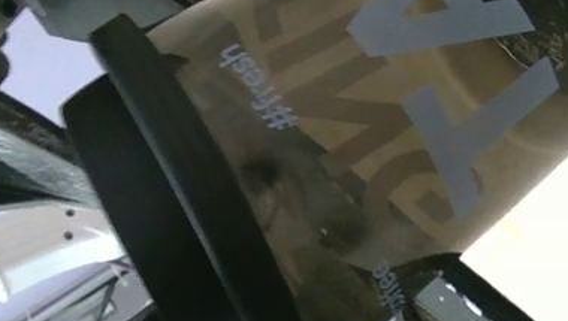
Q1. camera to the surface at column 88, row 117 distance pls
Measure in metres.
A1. 0.109 metres.

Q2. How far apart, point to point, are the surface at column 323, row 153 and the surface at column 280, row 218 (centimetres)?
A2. Roughly 1.3 centimetres in a straight line.

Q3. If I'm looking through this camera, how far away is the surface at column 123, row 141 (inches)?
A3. The camera is 4.1 inches from the surface at column 123, row 141.

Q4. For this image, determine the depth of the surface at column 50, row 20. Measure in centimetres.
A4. The camera is 20.7 centimetres from the surface at column 50, row 20.

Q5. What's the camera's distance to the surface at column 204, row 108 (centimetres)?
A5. That's 10.3 centimetres.

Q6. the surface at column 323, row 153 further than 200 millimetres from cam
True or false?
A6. False.

